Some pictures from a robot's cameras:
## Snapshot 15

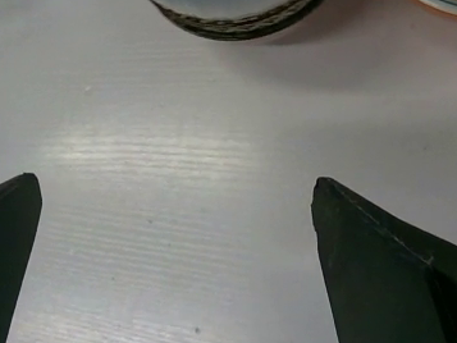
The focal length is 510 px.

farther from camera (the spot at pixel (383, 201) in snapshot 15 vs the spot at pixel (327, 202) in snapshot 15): The spot at pixel (383, 201) in snapshot 15.
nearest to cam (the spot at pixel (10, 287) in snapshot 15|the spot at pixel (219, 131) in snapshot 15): The spot at pixel (10, 287) in snapshot 15.
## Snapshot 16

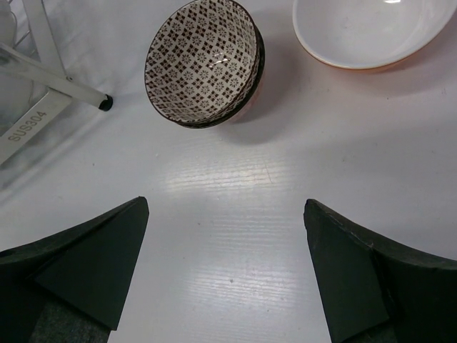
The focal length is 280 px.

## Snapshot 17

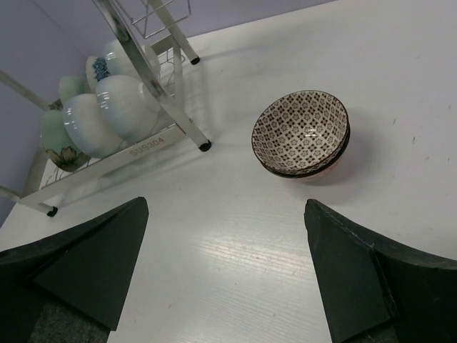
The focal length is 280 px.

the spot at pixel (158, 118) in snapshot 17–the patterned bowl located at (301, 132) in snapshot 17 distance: 24.9 cm.
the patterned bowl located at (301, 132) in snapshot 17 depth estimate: 38.7 cm.
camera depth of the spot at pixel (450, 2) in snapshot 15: 22.4 cm.
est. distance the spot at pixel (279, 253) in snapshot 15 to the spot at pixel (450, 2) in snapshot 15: 15.4 cm.
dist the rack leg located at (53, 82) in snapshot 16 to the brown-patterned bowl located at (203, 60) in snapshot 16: 17.6 cm.
